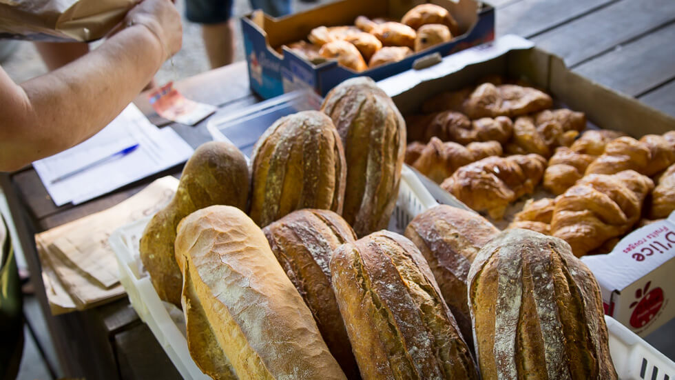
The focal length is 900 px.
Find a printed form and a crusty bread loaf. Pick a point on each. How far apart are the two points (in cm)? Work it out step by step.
Printed form: at (114, 168), depth ~ 149.9 cm
Crusty bread loaf: at (190, 196), depth ~ 110.6 cm
Gap across the image ~ 19.6 cm
Depth gap = 149.9 - 110.6 = 39.3 cm
Distance = sqrt(gap across the image**2 + depth gap**2) = sqrt(19.6**2 + 39.3**2) = 43.9 cm
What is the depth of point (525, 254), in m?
0.942
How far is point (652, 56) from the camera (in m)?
1.652
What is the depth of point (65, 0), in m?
1.200
